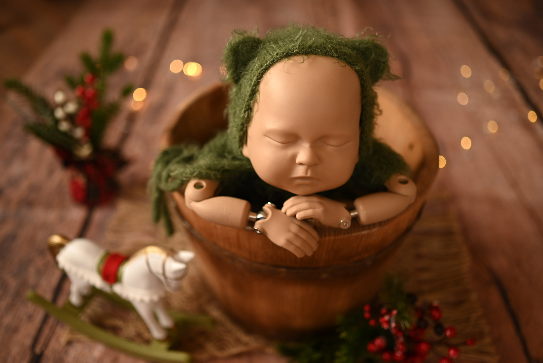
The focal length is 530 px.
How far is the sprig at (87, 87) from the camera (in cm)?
68.0
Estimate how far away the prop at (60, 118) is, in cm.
69.9
